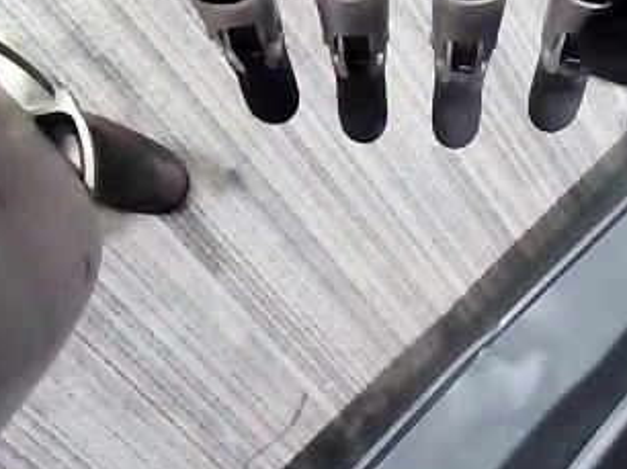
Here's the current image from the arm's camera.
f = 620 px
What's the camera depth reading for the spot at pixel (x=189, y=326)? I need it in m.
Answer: 0.603 meters
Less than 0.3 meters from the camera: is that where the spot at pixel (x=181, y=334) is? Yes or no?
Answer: no
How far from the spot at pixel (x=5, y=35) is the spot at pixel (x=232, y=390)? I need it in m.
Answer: 0.350 meters
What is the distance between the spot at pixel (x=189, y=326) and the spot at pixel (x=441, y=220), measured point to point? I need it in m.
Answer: 0.276 meters
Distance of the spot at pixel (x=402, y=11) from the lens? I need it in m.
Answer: 0.653 meters
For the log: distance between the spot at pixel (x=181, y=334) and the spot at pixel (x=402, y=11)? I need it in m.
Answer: 0.388 meters
